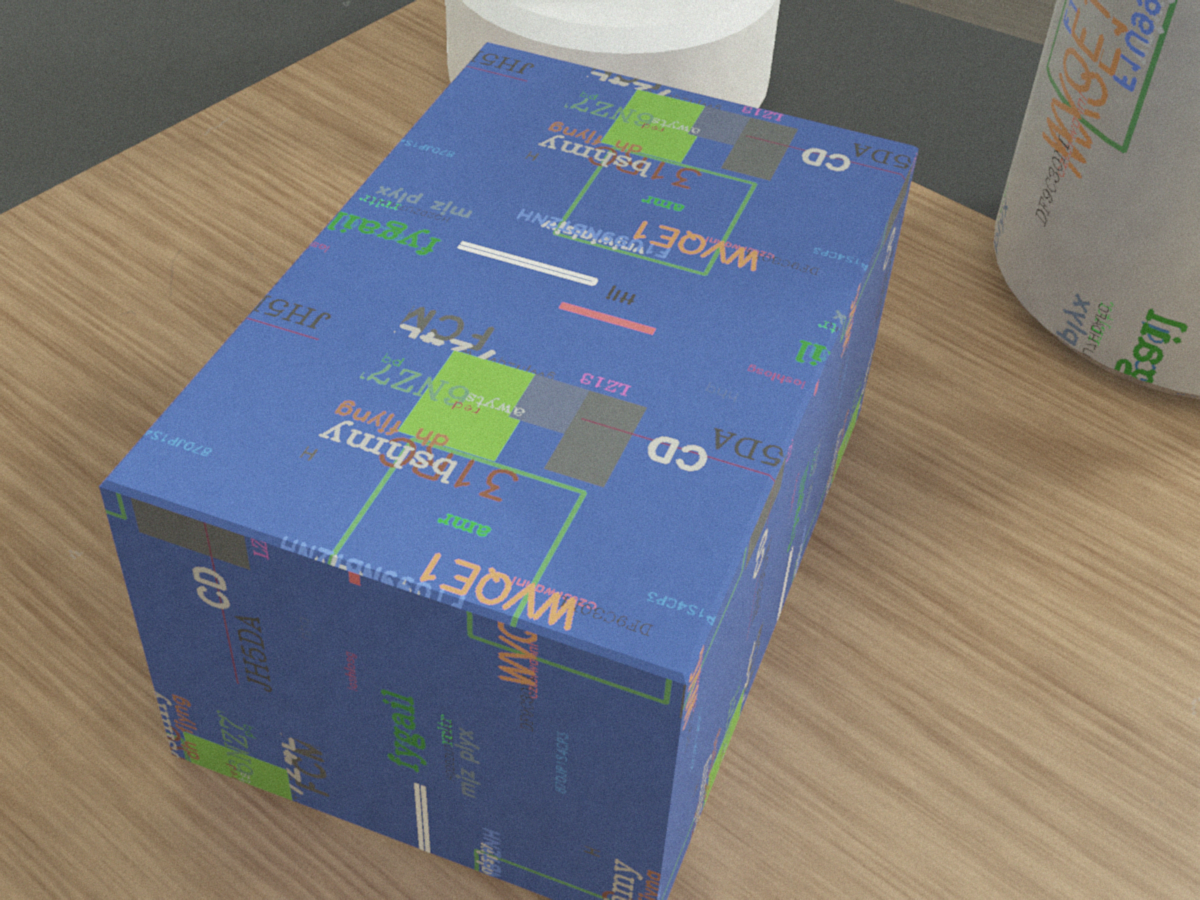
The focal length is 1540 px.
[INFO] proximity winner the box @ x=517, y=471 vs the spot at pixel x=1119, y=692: the box @ x=517, y=471
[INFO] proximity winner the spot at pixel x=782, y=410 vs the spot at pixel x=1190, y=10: the spot at pixel x=782, y=410
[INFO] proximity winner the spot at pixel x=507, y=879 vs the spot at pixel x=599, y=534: the spot at pixel x=599, y=534
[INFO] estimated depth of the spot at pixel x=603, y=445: 8.1 inches
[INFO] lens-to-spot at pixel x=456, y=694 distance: 7.8 inches
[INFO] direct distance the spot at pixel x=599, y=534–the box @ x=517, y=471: 0.6 inches
